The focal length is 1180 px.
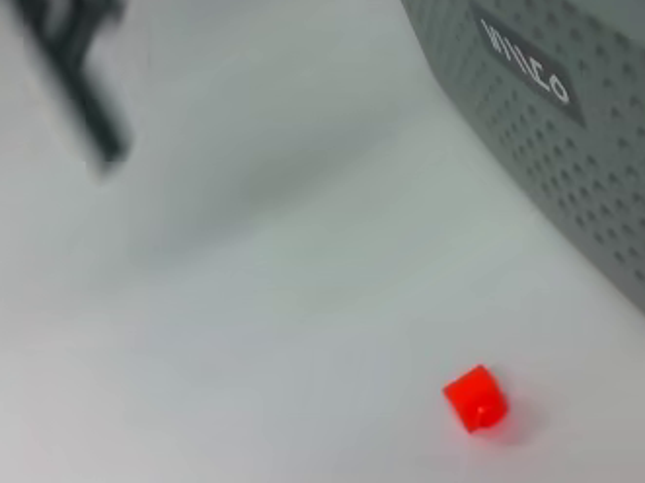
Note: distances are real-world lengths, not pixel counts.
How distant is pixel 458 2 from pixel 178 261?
0.183 meters

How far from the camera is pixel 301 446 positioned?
40.0cm

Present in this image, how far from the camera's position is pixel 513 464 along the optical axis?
365mm

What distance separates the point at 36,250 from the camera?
53.0 centimetres

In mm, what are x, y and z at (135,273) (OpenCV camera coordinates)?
(-78, 14, 493)

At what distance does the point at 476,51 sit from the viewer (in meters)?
0.374

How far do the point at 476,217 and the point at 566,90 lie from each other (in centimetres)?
13.4

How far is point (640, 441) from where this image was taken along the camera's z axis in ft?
1.164

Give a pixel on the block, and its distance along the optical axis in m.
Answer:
[474, 402], 0.369 m

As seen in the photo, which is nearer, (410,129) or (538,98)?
(538,98)

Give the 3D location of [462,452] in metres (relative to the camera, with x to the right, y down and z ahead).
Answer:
(0.044, 0.066, 0.375)

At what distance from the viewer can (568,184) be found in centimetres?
36.0

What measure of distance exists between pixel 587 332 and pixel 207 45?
0.913 ft

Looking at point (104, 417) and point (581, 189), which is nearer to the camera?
point (581, 189)

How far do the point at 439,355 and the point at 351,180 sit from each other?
0.338 ft

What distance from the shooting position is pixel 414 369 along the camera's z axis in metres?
0.404

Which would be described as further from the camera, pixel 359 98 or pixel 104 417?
pixel 359 98

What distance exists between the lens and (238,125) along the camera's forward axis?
534 mm
